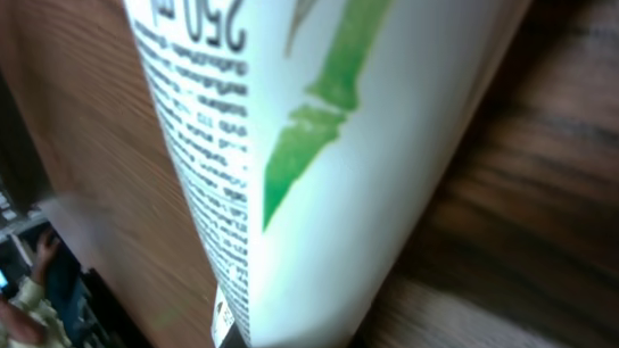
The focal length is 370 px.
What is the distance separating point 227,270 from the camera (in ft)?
0.23

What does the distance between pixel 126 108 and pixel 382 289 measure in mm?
153

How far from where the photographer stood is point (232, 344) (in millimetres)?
66

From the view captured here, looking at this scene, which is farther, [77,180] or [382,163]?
[77,180]

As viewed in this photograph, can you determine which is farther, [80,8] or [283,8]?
[80,8]

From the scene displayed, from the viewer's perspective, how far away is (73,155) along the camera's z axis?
30.4 centimetres

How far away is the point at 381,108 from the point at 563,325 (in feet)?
0.20

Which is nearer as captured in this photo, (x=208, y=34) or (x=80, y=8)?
(x=208, y=34)

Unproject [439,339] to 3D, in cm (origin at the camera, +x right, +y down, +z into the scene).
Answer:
(3.4, 4.3, 9.7)

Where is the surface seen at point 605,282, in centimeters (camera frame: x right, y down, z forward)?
(5.2, 1.9, 6.6)

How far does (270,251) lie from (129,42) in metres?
0.14

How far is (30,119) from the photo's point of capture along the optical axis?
38.9 cm

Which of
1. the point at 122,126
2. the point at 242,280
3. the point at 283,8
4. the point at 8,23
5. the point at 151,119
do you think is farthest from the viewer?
the point at 8,23

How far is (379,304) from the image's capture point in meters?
0.11

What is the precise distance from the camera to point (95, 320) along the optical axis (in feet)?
1.37

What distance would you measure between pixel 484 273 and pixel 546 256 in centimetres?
1.4

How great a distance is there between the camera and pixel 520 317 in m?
0.08

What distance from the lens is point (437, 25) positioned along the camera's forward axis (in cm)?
4.5

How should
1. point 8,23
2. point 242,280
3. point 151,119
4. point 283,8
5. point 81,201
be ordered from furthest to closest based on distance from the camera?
1. point 81,201
2. point 8,23
3. point 151,119
4. point 242,280
5. point 283,8

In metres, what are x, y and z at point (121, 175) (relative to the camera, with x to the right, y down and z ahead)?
(-0.121, 0.001, 0.232)

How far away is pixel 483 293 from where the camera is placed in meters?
0.08

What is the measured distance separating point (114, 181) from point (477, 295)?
0.24 metres
